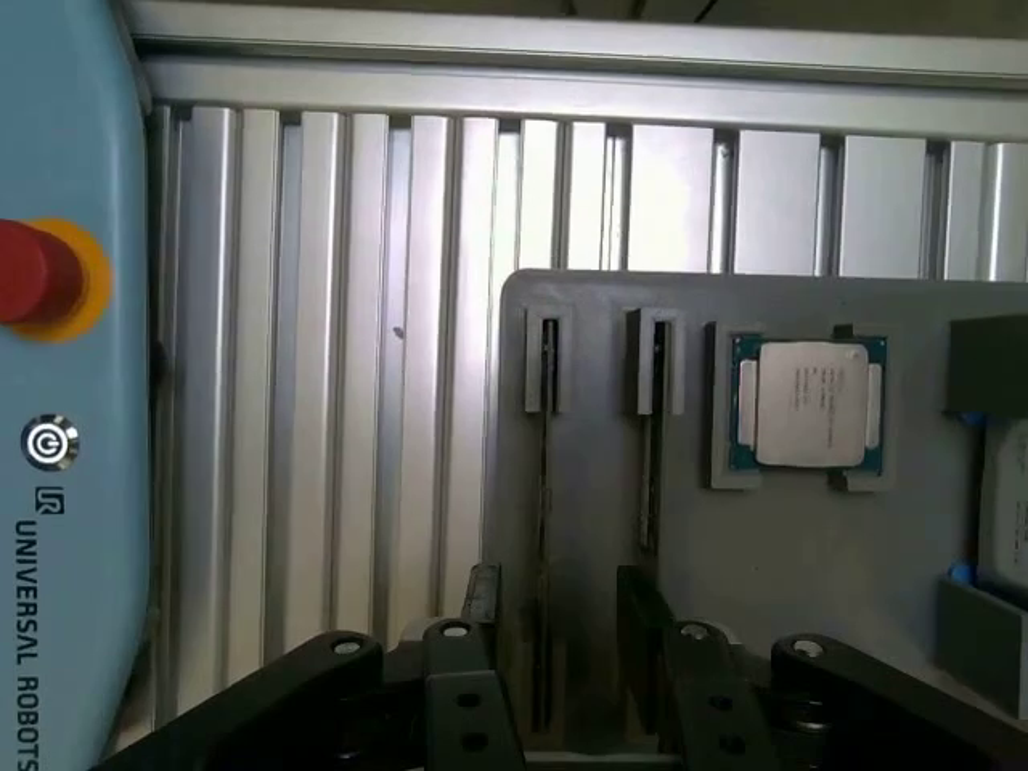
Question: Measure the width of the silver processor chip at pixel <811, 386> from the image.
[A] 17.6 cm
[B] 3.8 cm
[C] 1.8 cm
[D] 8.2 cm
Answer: [B]

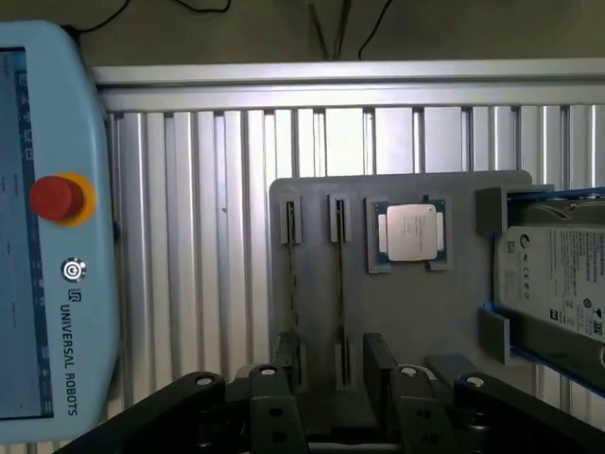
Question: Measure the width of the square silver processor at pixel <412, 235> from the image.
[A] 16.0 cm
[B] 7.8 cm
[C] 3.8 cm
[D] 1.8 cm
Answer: [C]

